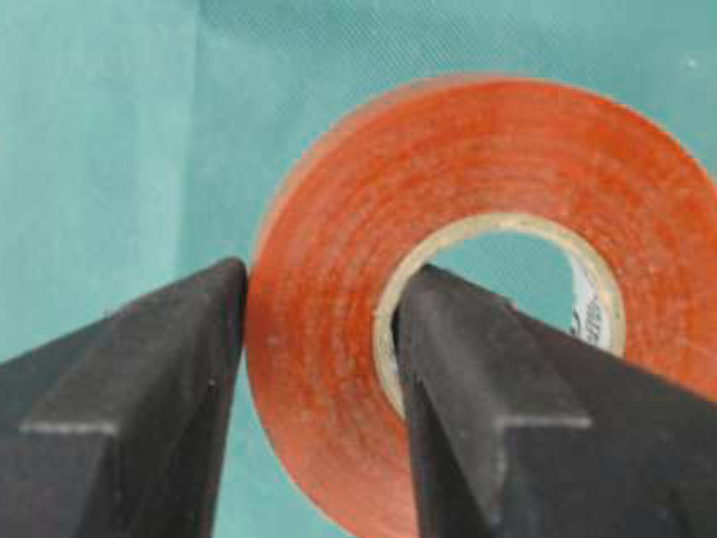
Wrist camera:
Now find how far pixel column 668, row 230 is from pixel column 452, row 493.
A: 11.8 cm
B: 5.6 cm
B
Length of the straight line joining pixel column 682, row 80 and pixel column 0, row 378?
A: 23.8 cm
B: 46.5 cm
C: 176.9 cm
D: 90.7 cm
A
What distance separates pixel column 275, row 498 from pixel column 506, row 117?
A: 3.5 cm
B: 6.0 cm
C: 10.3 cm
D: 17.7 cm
D
